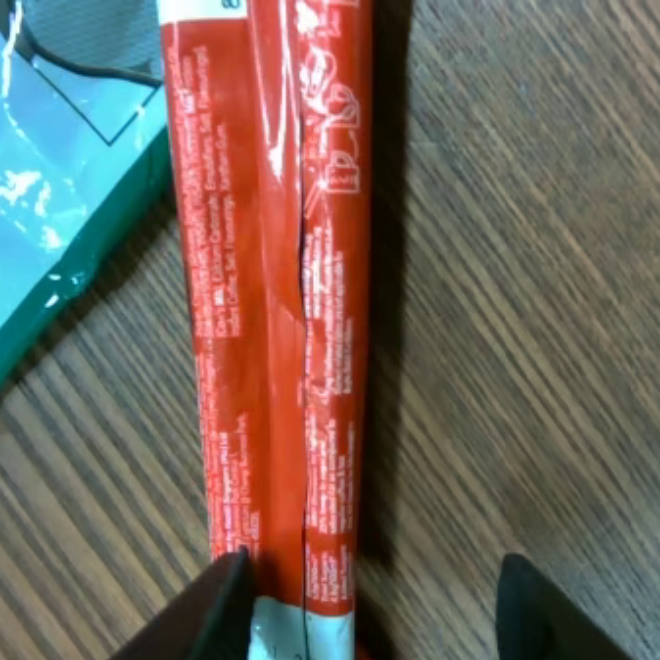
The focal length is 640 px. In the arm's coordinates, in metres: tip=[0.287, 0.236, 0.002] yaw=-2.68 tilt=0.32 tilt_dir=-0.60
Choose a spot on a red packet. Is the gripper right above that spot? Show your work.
Red packet: at (269, 57)
Where the gripper would land: (387, 541)
Error right in the picture ≈ -0.014 m
Error up in the picture ≈ 0.074 m
Picture right, in the arm's axes = (cos(yaw), sin(yaw)) = (cos(-2.68), sin(-2.68)) = (-0.895, -0.445)
Picture up, in the arm's axes = (-sin(yaw), cos(yaw)) = (0.445, -0.895)
Move = error right · picture right + error up · picture up = -0.014 · (-0.895, -0.445) + 0.074 · (0.445, -0.895) = (0.045, -0.060) m
Goal = tip + move = (0.287, 0.236) + (0.045, -0.060) = (0.332, 0.176) m
Length of the move = √(0.045² + (-0.060)²) = 0.075 m
Lined up (within 0.02 m)? 0.075 ≥ 0.02, so no
